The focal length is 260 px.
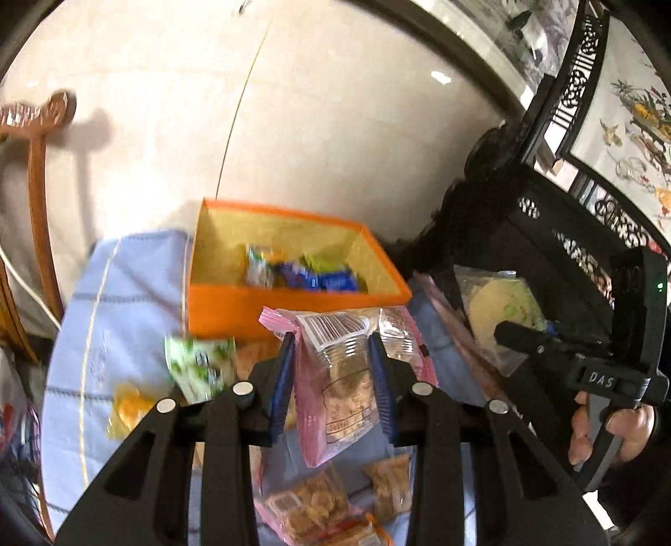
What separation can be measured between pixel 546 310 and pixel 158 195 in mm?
800

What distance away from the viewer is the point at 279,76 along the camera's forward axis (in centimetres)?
31.9

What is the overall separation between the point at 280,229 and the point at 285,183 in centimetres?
8.9

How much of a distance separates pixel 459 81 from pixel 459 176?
0.247 m

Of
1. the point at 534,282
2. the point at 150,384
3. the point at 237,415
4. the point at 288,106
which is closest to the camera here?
the point at 237,415

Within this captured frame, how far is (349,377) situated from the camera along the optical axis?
12.2 cm

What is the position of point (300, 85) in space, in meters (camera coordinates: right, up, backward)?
(-0.053, 0.316, -0.341)

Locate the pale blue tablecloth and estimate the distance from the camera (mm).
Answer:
(126, 294), 311 mm

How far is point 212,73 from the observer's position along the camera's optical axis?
0.278m

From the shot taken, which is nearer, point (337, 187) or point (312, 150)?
point (312, 150)

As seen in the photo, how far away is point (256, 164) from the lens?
0.417 metres

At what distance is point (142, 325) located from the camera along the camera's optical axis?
0.293 m

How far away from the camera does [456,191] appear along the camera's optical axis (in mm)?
487

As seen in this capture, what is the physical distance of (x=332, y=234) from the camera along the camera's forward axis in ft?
1.758

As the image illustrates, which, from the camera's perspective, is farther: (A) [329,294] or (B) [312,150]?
(B) [312,150]

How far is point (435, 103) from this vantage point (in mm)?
418

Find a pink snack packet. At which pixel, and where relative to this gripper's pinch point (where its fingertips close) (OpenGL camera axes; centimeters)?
[344,378], offset (0.6, -1.5, 0.9)

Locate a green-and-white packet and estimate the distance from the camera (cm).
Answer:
[201,370], 26.1 cm

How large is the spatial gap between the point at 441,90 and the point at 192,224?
22.67 inches

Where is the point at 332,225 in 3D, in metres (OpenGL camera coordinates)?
(-0.001, 0.106, -0.522)
